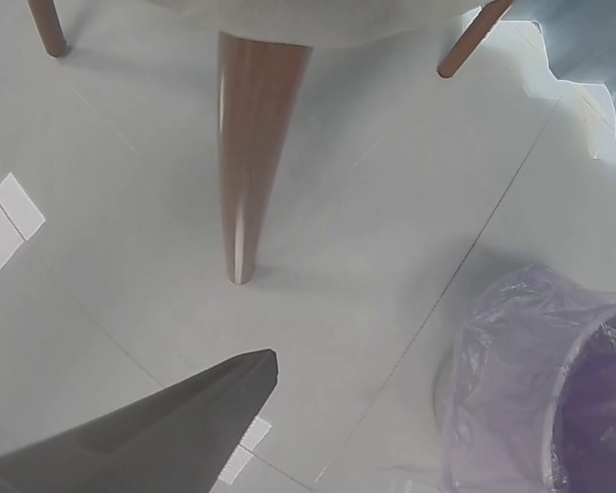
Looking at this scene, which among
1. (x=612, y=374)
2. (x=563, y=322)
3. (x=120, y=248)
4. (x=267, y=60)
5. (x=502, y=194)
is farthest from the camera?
(x=502, y=194)

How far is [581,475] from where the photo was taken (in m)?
0.331

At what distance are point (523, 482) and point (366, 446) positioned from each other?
237 millimetres

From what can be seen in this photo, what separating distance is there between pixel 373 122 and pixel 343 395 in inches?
13.81

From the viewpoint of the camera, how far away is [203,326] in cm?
45.7

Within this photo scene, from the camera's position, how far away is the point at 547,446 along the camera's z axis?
23.8cm

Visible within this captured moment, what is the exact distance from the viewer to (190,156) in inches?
18.97

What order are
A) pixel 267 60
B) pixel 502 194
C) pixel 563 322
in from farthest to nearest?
pixel 502 194, pixel 563 322, pixel 267 60

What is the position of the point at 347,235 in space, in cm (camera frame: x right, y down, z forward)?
(4.8, -1.3, 49.3)

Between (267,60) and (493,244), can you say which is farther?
(493,244)

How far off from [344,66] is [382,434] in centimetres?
48.9

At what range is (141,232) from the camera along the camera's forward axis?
1.511 feet

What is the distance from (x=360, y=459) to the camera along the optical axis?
456mm

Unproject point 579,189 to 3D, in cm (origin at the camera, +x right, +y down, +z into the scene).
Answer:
(45.6, -8.5, 56.0)

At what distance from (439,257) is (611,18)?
0.444 m

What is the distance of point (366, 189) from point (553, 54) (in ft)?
1.351

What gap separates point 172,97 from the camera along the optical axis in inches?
19.19

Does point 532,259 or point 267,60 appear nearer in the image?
point 267,60

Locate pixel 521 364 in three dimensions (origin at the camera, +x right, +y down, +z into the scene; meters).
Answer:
(0.165, 0.103, 0.289)

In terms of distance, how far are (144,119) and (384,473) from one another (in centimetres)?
50.7

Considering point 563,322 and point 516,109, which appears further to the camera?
point 516,109

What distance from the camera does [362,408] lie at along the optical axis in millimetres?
465

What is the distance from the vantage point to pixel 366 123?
522 mm
